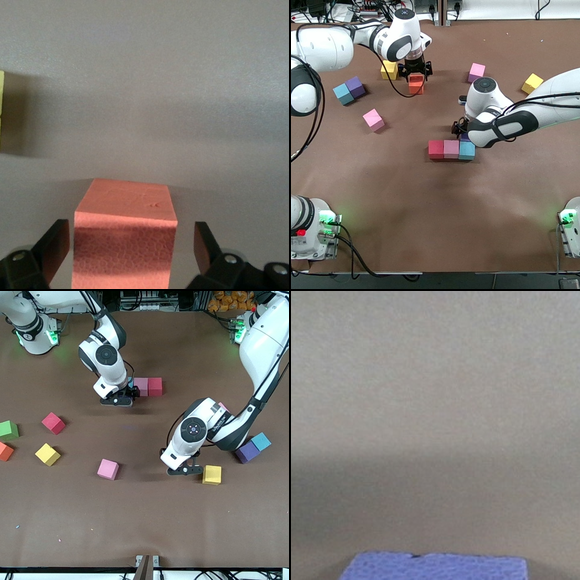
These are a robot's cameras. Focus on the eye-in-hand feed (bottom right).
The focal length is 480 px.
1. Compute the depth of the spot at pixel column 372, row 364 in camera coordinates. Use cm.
15.4
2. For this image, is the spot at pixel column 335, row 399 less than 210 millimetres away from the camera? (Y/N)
Y
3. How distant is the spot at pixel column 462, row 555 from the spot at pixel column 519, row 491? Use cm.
2.9
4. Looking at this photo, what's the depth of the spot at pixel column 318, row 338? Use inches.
6.1
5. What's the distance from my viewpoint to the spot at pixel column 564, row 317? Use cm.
14.5
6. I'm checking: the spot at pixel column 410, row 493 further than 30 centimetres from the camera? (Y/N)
N
